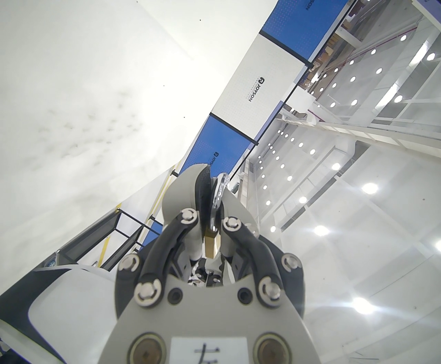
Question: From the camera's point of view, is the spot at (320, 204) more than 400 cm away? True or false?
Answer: true

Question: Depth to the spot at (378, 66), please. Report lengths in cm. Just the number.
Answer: 750.3

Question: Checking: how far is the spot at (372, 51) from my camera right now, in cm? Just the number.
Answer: 815.6

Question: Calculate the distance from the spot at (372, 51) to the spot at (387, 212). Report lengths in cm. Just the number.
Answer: 910.0

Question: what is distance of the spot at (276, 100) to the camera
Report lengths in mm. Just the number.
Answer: 2686

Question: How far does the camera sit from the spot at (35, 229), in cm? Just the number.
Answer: 16.4

